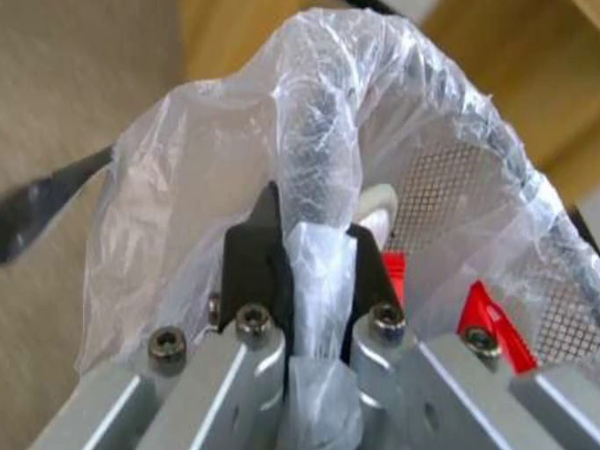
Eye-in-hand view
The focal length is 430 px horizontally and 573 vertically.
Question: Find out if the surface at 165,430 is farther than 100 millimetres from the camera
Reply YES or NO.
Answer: NO

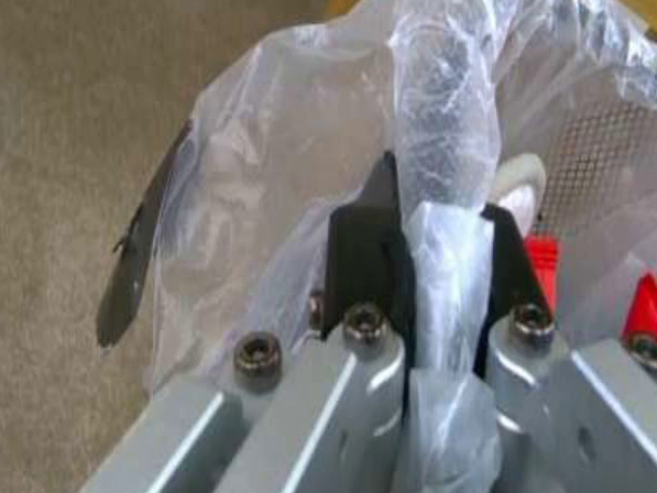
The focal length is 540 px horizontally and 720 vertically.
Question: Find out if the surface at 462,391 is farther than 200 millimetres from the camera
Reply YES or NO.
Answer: NO

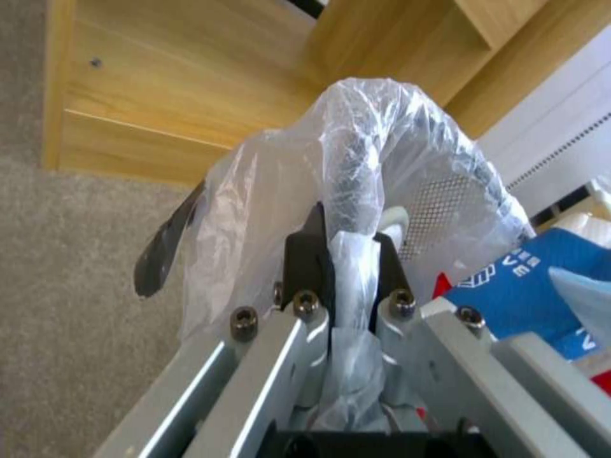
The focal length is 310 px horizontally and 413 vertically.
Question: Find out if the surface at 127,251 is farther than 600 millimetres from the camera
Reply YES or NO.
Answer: NO

